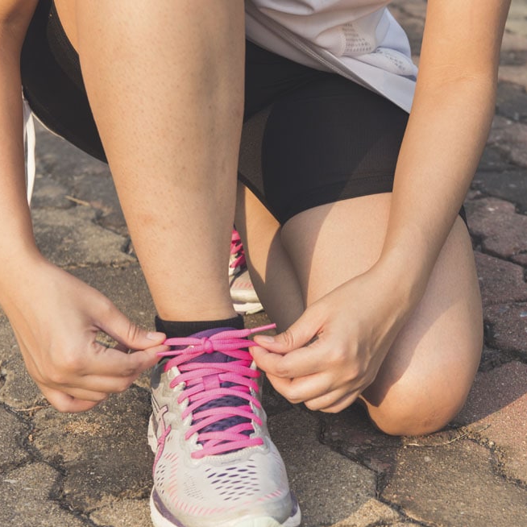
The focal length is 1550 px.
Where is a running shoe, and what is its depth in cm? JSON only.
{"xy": [216, 447], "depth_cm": 110.9}
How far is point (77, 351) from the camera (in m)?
1.078
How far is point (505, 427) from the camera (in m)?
1.269
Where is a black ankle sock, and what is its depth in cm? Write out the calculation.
Position in the image: (194, 325)
Endpoints: (155, 329), (243, 322)
Apparent size = √((243 - 155)² + (329 - 322)²) = 88 px
Actual size ≈ 6.6 cm
Depth = focal length × actual size / apparent size = 1550 × 6.6 / 88 = 116.2 cm
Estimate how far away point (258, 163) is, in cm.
132.1
